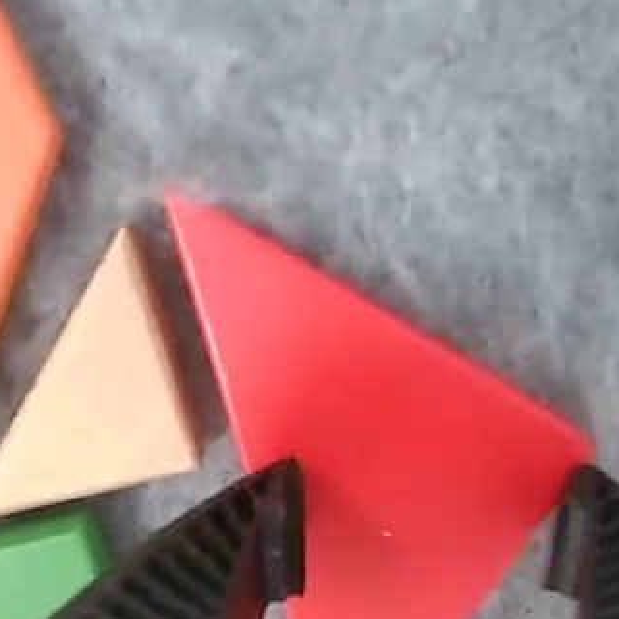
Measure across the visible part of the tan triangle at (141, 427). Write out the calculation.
Actual size ≈ 2.4 cm
Edge pixels: (41, 373), (198, 459)
Apparent size = √((198 − 41)² + (459 − 373)²) = 179 px
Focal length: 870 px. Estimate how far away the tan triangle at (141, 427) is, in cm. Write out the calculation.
Depth = focal length × actual size / apparent size = 870 × 2.4 / 179 = 11.7 cm
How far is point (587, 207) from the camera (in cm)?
12.3
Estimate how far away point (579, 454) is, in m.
0.121
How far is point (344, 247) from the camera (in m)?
0.122
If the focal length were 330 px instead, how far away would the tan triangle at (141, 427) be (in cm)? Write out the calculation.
Depth = focal length × actual size / apparent size = 330 × 2.4 / 179 = 4.4 cm
